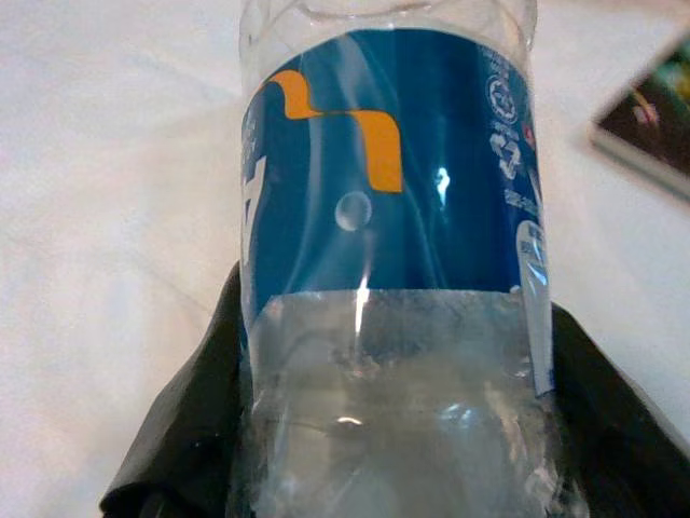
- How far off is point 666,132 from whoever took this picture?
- Point 666,132 sits 13.4 cm from the camera.
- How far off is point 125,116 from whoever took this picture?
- Point 125,116 sits 20.0 cm from the camera.
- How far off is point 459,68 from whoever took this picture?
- Point 459,68 sits 7.1 cm from the camera.
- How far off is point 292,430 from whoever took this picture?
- Point 292,430 sits 6.1 cm from the camera.
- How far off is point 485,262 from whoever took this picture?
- Point 485,262 sits 6.5 cm from the camera.
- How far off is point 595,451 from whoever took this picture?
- Point 595,451 sits 6.4 cm from the camera.
